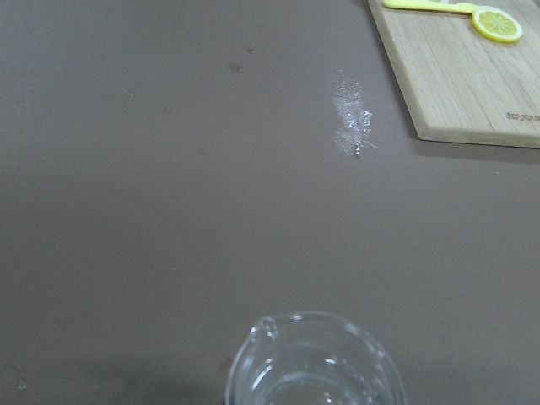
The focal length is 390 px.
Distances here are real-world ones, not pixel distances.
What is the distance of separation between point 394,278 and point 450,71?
25.1 cm

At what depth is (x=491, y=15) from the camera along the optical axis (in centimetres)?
46.7

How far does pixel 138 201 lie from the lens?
275mm

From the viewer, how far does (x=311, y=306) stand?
0.242 meters

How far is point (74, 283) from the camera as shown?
0.765 feet

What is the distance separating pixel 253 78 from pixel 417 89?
0.157 metres

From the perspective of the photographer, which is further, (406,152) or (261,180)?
(406,152)

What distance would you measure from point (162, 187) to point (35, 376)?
0.453ft

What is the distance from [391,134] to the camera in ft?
1.158

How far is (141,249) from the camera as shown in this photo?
0.253m

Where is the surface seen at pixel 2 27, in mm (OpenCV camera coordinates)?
(-262, -170, 379)

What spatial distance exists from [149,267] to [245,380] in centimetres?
9.2

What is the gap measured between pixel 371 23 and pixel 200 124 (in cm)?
27.8

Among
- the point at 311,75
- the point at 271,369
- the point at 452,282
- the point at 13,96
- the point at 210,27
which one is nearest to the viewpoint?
the point at 271,369

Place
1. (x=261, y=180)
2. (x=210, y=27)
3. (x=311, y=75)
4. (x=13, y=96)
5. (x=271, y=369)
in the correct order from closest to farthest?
(x=271, y=369)
(x=261, y=180)
(x=13, y=96)
(x=311, y=75)
(x=210, y=27)

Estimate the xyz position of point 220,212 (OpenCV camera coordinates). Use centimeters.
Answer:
(-3.6, 0.8, 27.8)

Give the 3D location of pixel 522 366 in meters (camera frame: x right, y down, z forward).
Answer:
(0.153, 0.101, 0.236)

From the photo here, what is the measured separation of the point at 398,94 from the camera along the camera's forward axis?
393 millimetres

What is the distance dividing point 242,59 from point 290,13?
0.387 feet

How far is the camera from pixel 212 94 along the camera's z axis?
357mm

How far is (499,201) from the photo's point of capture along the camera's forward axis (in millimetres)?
319

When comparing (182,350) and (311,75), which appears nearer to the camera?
(182,350)
